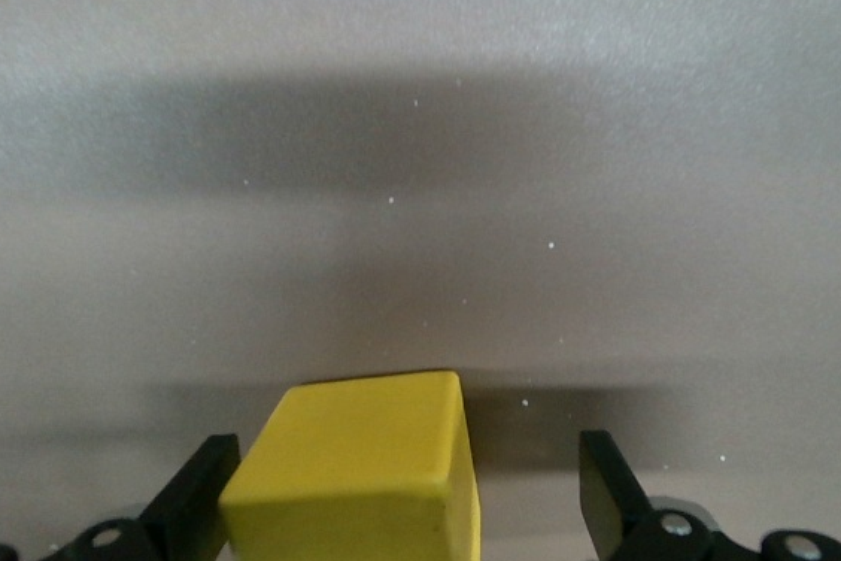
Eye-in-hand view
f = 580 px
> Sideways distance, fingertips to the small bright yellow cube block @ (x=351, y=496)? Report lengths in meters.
0.010m to the left
